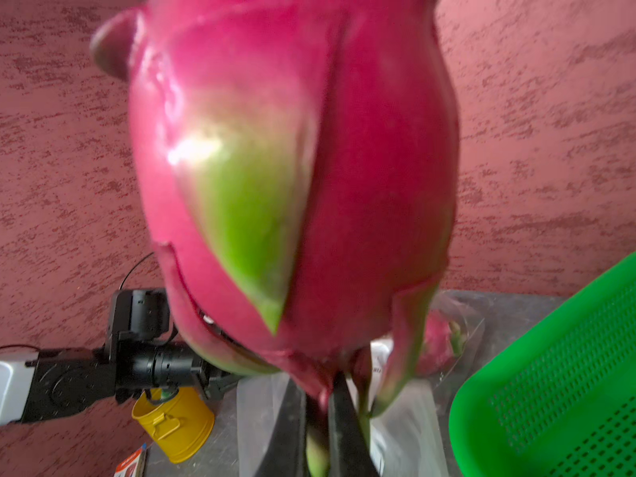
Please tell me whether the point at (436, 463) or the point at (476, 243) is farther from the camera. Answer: the point at (476, 243)
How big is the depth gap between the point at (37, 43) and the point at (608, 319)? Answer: around 9.0 inches
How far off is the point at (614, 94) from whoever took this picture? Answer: around 11.5 inches
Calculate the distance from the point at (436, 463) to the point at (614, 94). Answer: around 16.6 inches
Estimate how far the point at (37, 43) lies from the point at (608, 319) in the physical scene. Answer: around 40.3 inches
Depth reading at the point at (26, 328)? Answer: around 20.0 inches
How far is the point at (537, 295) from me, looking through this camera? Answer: around 17.7 inches
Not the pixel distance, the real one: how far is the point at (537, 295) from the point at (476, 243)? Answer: around 4.8 inches
